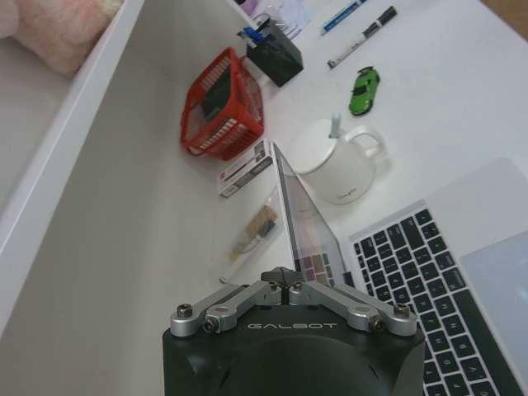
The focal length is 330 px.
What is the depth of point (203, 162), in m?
0.763
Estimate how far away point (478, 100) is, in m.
0.399
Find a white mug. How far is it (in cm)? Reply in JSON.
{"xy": [337, 169], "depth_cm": 41.5}
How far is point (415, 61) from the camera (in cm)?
49.7
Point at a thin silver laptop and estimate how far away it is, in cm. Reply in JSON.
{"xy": [429, 272], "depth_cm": 34.5}
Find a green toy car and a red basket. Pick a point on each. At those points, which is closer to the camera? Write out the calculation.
Green toy car: at (365, 89), depth: about 51.8 cm
Red basket: at (223, 115), depth: about 63.8 cm
Depths: 51.8 < 63.8
Closer to the camera: green toy car
